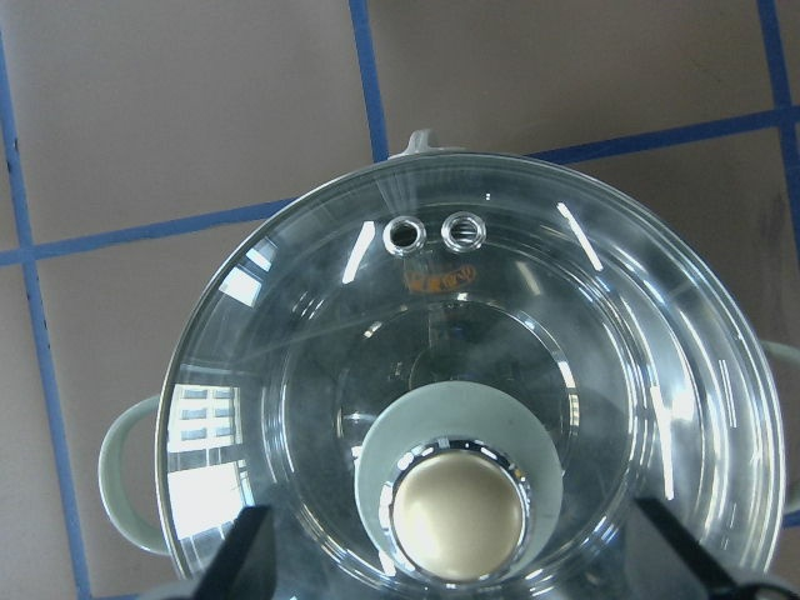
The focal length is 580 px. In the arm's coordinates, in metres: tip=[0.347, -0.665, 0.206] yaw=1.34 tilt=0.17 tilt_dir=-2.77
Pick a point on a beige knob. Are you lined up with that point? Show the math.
Beige knob: at (456, 511)
Going straight down, the gripper lands at: (447, 506)
Gap right in the image ≈ 0.002 m
Gap up in the image ≈ -0.001 m
Image right, in the arm's axes = (cos(yaw), sin(yaw)) = (cos(1.34), sin(1.34)) = (0.229, 0.973)
Image up, in the arm's axes = (-sin(yaw), cos(yaw)) = (-0.973, 0.229)
Move = gap right × image right + gap up × image up = 0.002 × (0.229, 0.973) + (-0.001) × (-0.973, 0.229) = (0.001, 0.002) m
Target = tip + move = (0.347, -0.665) + (0.001, 0.002) = (0.348, -0.663) m
Distance to move = √(0.001² + 0.002²) = 0.002 m
Lined up (within 0.02 m)? 0.002 < 0.02, so yes
